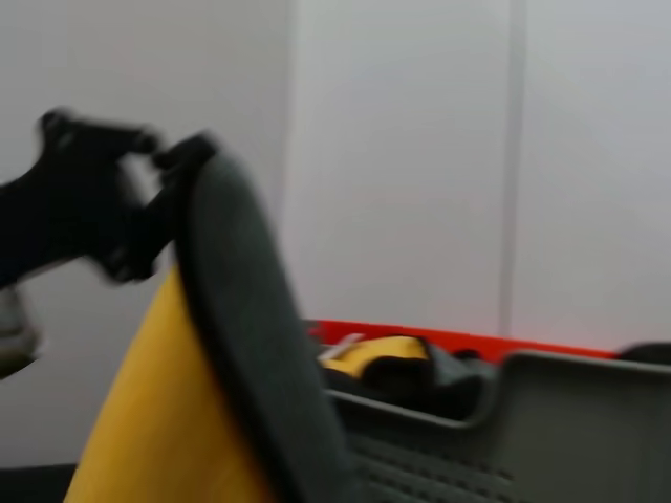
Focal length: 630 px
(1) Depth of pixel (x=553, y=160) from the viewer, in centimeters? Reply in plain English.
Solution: Seen from the camera, pixel (x=553, y=160) lies at a depth of 57.9 cm.
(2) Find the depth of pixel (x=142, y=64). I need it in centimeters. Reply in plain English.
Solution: From the lens, pixel (x=142, y=64) is about 78.8 cm away.
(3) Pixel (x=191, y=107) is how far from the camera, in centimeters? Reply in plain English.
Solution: The camera sees pixel (x=191, y=107) at a depth of 83.5 cm.
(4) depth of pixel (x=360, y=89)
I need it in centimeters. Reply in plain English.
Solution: The distance from the camera to pixel (x=360, y=89) is 81.9 cm.
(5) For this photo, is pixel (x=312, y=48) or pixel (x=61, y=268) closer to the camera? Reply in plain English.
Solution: Measured from the camera, the closer of pixel (x=312, y=48) and pixel (x=61, y=268) is pixel (x=61, y=268).
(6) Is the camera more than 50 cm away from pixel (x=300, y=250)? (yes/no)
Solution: yes
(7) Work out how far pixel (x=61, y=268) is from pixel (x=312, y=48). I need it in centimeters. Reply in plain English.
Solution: The segment joining pixel (x=61, y=268) and pixel (x=312, y=48) has a length of 45.4 cm.
